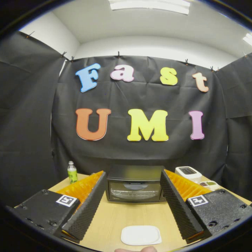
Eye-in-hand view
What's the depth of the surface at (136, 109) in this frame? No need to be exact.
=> 37 inches
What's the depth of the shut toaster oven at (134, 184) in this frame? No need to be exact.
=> 17 inches
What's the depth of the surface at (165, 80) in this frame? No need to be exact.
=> 39 inches
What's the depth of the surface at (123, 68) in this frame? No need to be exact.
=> 40 inches
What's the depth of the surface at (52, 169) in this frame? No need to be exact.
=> 30 inches
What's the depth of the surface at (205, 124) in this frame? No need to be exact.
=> 36 inches
